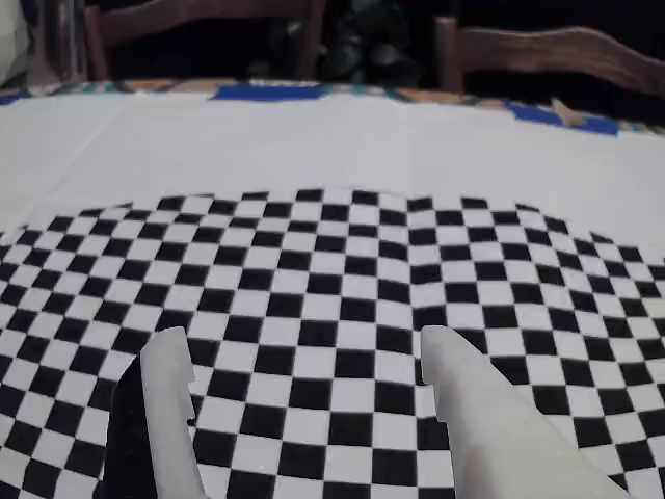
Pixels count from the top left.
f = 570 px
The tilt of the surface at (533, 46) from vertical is 1°.
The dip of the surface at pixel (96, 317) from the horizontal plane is 1°.
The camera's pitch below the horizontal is 35°.
